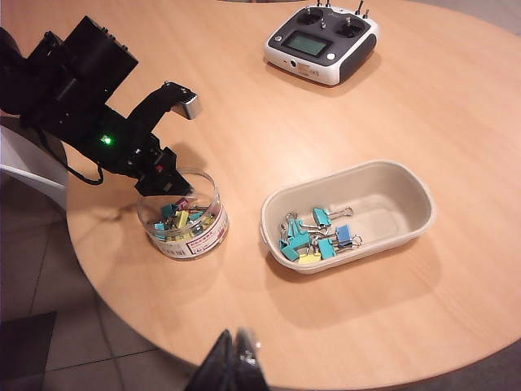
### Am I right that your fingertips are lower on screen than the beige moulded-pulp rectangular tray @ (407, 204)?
Yes.

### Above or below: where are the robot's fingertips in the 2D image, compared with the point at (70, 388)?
The robot's fingertips appear above the point at (70, 388) in the 2D image.

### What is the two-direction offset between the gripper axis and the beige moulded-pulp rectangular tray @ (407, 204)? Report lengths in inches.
The alignment correction needed for the beige moulded-pulp rectangular tray @ (407, 204) in gripper coordinates is 6.8 inches to the right and 6.4 inches down.

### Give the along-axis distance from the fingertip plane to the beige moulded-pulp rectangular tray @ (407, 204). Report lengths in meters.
0.316 meters or so.

